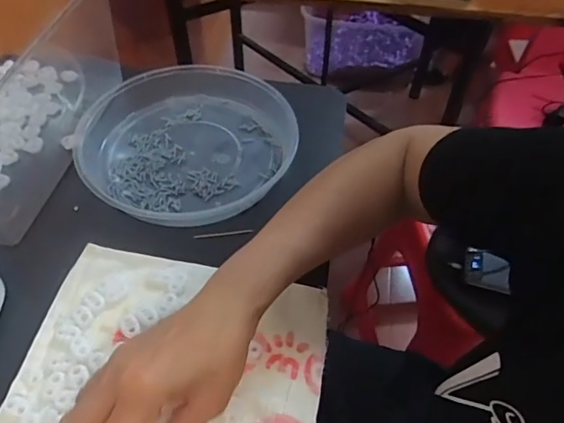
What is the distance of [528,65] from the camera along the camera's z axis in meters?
1.38

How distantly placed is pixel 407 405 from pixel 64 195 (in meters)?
0.43

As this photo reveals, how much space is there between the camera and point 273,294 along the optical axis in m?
0.33

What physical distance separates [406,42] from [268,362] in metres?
1.68

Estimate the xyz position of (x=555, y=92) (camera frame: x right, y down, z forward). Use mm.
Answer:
(829, -360, 1442)

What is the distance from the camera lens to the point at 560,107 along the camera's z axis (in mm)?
1275

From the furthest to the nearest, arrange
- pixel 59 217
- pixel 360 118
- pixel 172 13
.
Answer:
pixel 360 118, pixel 172 13, pixel 59 217

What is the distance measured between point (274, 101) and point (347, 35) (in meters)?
1.39

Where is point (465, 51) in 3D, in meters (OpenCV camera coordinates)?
(0.414, -0.361, 1.075)

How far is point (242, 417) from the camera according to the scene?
0.37 m

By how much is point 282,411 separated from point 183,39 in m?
1.06

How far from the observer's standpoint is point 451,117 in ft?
4.29

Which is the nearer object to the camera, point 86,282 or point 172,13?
point 86,282

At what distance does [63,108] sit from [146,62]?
2.415ft

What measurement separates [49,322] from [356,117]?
1.19 meters

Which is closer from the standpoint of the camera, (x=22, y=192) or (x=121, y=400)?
(x=121, y=400)

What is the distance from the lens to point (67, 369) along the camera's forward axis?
384 millimetres

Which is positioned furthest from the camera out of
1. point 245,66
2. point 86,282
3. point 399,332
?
point 245,66

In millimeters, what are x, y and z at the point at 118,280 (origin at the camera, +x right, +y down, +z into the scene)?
(-149, 63, 435)

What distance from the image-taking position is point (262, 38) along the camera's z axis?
1949 millimetres

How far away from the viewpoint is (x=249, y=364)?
0.39 metres

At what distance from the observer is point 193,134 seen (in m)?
0.56

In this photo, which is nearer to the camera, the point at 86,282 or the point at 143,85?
the point at 86,282
